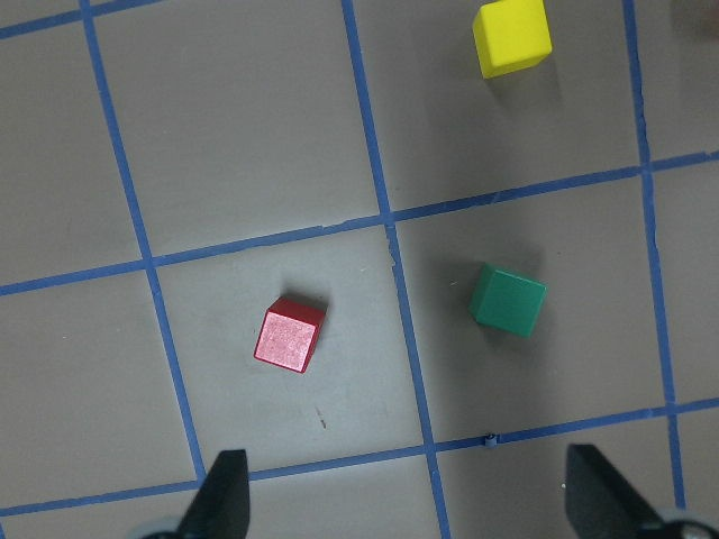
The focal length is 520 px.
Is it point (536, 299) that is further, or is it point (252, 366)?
point (252, 366)

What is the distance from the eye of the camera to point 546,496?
0.531 metres

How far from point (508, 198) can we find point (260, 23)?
0.913ft

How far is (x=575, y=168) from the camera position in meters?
0.480

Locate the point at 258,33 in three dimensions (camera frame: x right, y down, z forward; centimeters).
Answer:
(-9.4, -21.7, 47.4)

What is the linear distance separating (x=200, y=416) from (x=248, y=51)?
0.360 meters

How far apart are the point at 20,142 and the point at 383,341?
40.0cm

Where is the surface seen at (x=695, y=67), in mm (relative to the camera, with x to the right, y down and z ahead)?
(297, -182, 462)

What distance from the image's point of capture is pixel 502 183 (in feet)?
1.591

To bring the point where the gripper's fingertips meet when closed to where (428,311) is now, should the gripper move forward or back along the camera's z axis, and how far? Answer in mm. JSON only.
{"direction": "forward", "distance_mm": 347}

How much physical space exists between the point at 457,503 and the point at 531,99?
15.93 inches

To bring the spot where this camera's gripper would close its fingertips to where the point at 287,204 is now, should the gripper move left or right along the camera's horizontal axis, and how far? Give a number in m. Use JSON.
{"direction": "left", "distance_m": 0.084}

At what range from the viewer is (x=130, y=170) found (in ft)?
1.635

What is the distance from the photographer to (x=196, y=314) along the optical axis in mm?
518

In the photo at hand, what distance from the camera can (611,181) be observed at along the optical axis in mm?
480

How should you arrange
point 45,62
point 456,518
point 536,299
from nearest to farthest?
point 536,299 → point 45,62 → point 456,518

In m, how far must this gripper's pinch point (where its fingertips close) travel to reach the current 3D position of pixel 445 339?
0.357

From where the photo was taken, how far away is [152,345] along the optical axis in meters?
0.525

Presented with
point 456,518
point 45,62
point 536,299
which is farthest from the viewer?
point 456,518

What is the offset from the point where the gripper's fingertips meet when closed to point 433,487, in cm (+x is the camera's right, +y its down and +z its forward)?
(6.0, 16.5, 37.5)

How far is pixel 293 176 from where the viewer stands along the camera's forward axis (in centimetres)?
49.2

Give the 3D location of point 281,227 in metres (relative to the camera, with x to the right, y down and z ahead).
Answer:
(-0.078, -0.043, 0.501)

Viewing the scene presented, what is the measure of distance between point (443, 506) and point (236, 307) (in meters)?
0.295

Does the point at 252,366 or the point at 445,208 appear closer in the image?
the point at 445,208

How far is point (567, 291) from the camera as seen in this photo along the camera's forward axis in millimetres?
498

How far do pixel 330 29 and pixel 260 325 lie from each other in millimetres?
285
